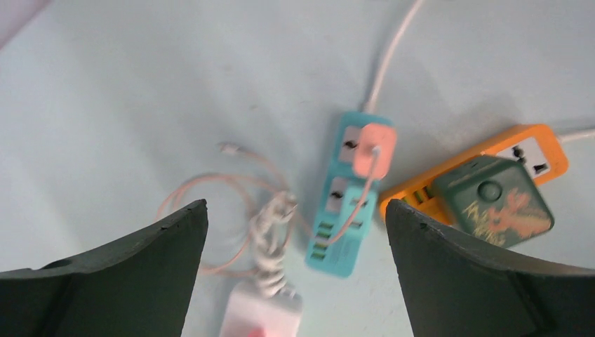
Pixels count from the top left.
If you want to line up with the orange power strip at (527, 143), is it a left or a right move?
right
How far away is the dark green cube adapter from the hand's fingertips, in cm?
14.4
Tell me which way, left or right, the TCP should go for the teal power strip at (331, 259).
right
Determine if the end effector, advanced 8 cm along its pointing direction, would still be short of the teal power strip at (331, 259).
no
